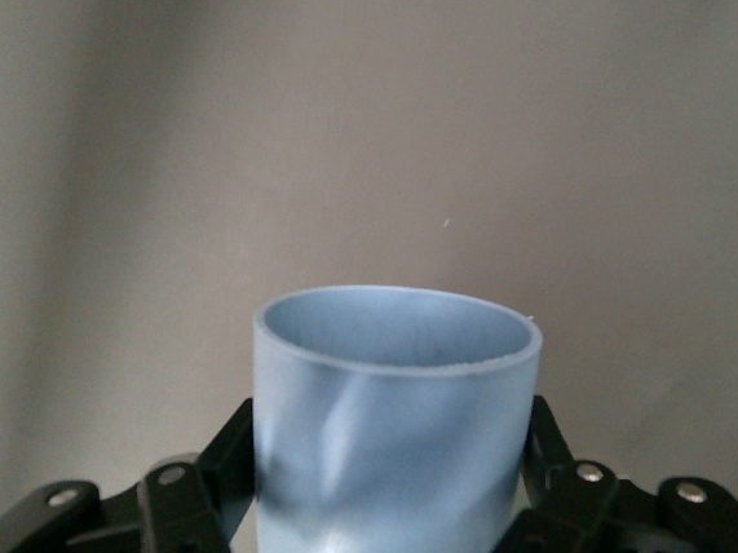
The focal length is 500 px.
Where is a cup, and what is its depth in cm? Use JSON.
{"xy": [392, 390], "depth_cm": 11.5}
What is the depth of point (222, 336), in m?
0.612
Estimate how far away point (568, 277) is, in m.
0.555
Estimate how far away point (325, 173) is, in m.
0.516
